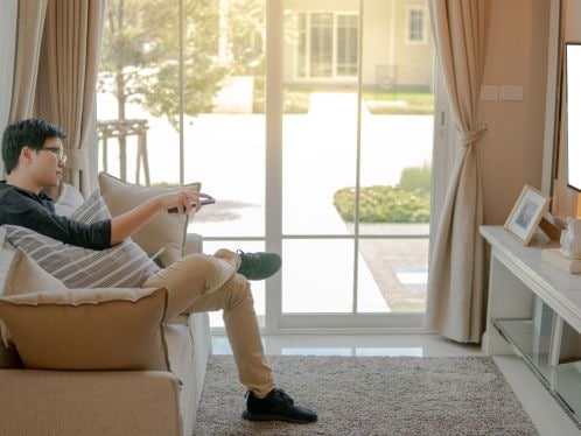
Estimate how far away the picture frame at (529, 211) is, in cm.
458.2
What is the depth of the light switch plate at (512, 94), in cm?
499.6
